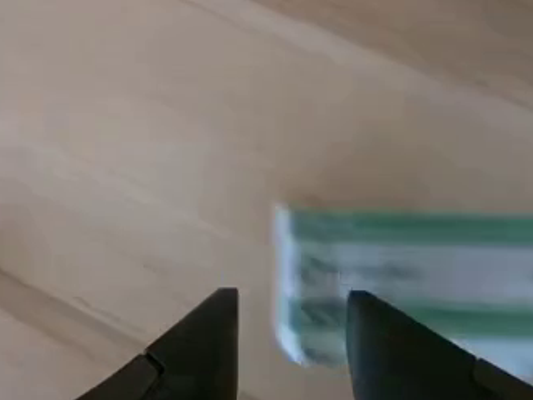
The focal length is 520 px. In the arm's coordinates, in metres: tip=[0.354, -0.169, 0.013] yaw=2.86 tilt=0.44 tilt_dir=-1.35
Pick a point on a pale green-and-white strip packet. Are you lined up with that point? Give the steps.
Pale green-and-white strip packet: pixel (499, 294)
Going straight down, the gripper lands at: (305, 317)
Offset right in the picture: about 0.041 m
Offset up in the picture: about 0.006 m
Picture right, in the arm's axes = (cos(yaw), sin(yaw)) = (cos(2.86), sin(2.86)) = (-0.961, 0.278)
Picture up, in the arm's axes = (-sin(yaw), cos(yaw)) = (-0.278, -0.961)
Move = offset right * picture right + offset up * picture up = 0.041 * (-0.961, 0.278) + 0.006 * (-0.278, -0.961) = (-0.041, 0.006) m
Target = tip + move = (0.354, -0.169) + (-0.041, 0.006) = (0.313, -0.163) m
Length of the move = sqrt((-0.041)^2 + 0.006^2) = 0.041 m
Lined up (within 0.02 m)? 0.041 >= 0.02, so no
